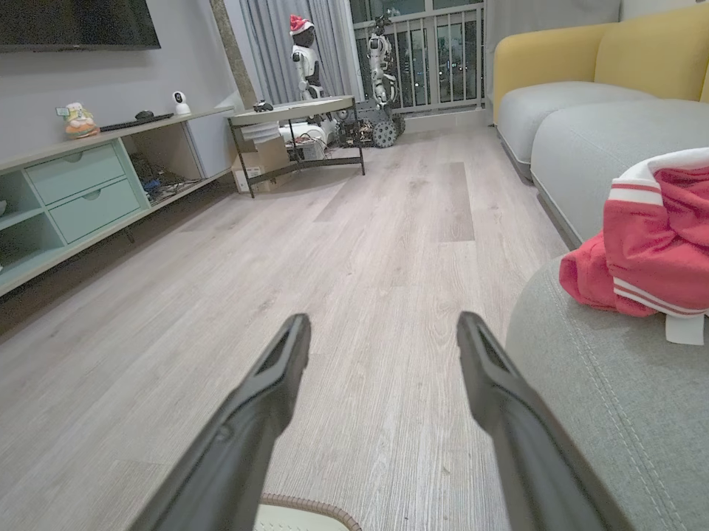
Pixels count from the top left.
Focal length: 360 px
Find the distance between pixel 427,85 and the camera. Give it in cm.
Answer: 386.4 cm.
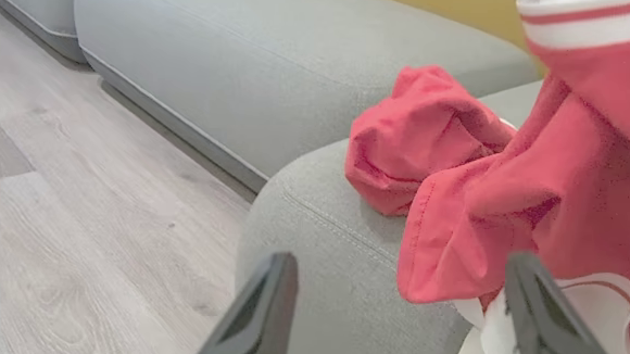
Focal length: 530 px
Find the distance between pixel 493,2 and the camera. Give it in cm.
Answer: 122.0 cm.
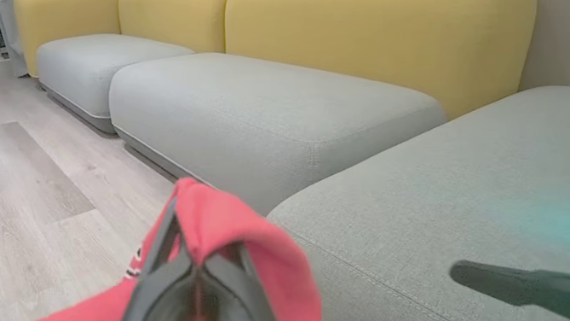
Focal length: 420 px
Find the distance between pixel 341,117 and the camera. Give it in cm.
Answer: 104.0 cm.
